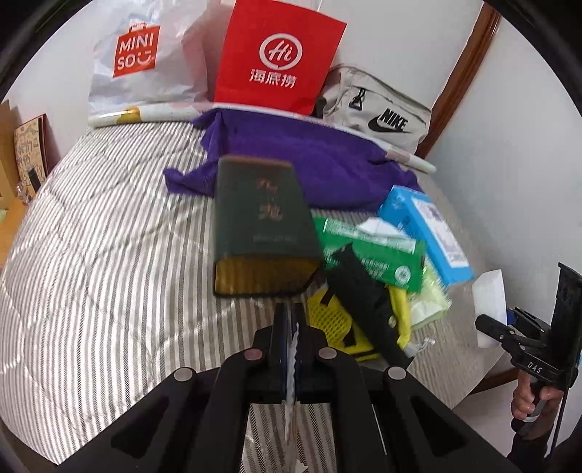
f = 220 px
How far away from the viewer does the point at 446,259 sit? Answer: In this image, the depth of the point at 446,259 is roughly 0.215 meters.
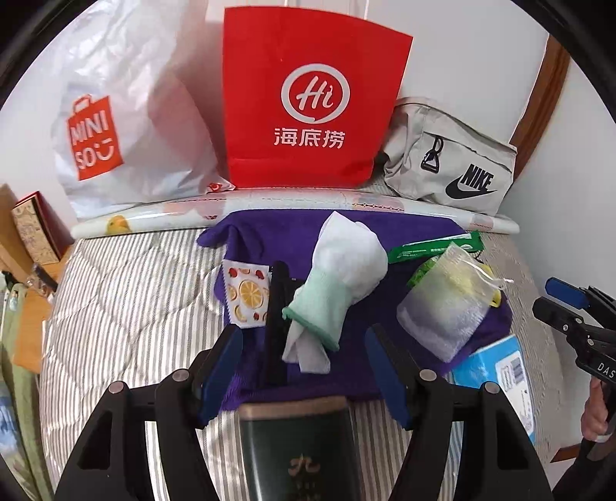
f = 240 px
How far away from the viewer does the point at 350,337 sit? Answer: In this image, the depth of the point at 350,337 is roughly 0.233 meters.
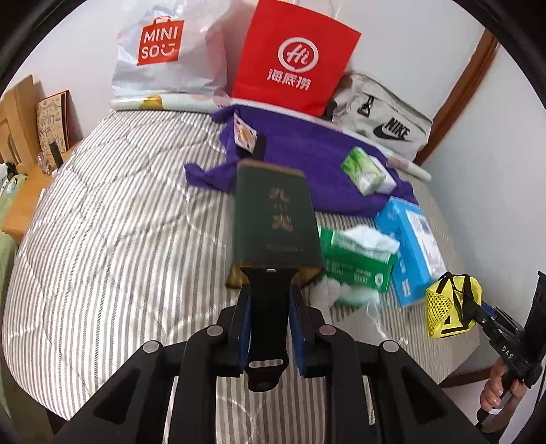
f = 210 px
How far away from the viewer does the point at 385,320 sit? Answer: In this image, the depth of the point at 385,320 is roughly 0.229 meters.
